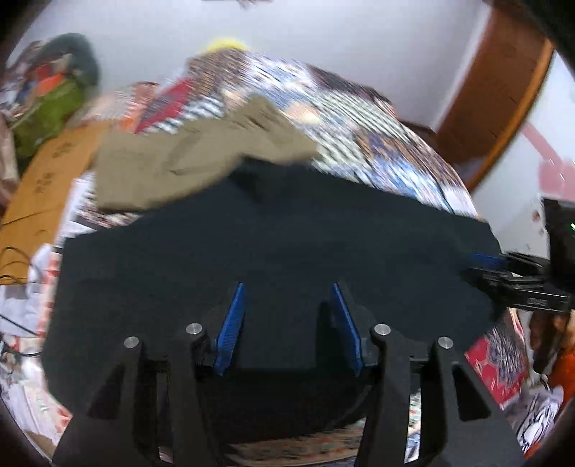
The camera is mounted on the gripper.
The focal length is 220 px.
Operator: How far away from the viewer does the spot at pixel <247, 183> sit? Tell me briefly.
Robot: I'd say 0.213m.
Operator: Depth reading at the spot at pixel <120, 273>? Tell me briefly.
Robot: Close to 0.159m.
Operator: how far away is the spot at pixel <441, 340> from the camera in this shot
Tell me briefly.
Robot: Looks like 0.063m.
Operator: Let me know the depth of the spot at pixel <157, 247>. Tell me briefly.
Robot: Around 0.177m.
